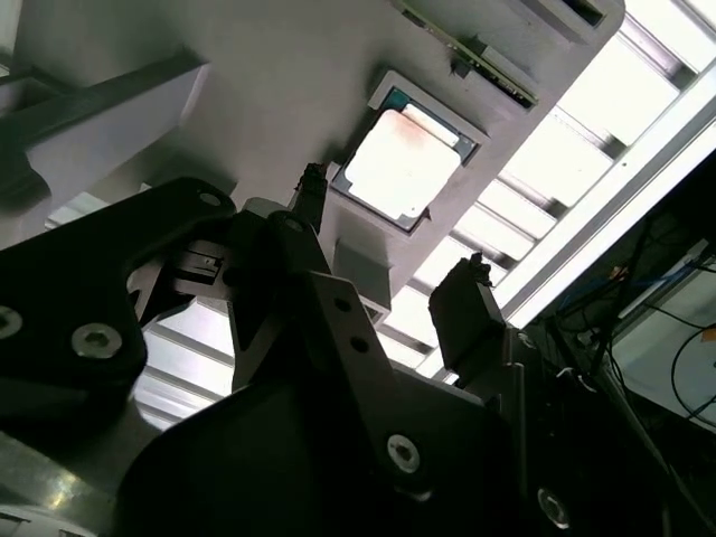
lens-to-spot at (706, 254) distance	916 millimetres.
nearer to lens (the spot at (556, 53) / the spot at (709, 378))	The spot at (556, 53).
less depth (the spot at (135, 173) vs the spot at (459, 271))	The spot at (459, 271).
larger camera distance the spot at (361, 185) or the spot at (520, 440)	The spot at (361, 185).
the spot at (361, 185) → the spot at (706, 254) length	1014 millimetres.
